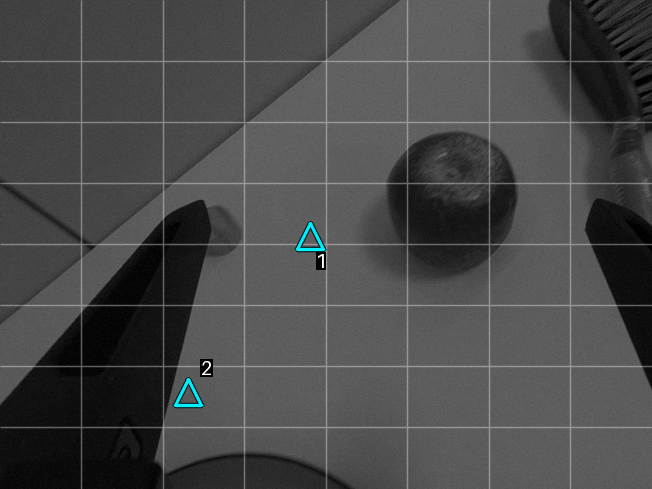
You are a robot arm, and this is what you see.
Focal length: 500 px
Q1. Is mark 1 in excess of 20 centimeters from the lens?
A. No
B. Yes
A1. B. Yes

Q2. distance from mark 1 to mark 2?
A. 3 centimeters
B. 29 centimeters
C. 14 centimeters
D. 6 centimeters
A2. C. 14 centimeters

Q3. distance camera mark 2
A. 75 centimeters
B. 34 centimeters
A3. B. 34 centimeters

